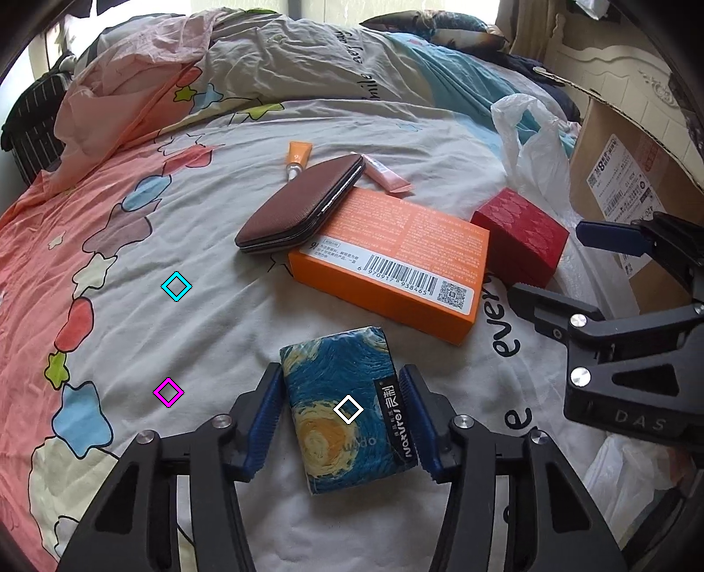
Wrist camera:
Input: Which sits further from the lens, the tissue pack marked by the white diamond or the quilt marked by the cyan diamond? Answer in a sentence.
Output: In terms of distance to the camera, between the quilt marked by the cyan diamond and the tissue pack marked by the white diamond the larger belongs to the quilt.
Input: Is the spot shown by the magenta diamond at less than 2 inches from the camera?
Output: Nope.
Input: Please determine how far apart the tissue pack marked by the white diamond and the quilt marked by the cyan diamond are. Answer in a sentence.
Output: Taking depth into account, the tissue pack marked by the white diamond and the quilt marked by the cyan diamond are 5.1 inches apart.
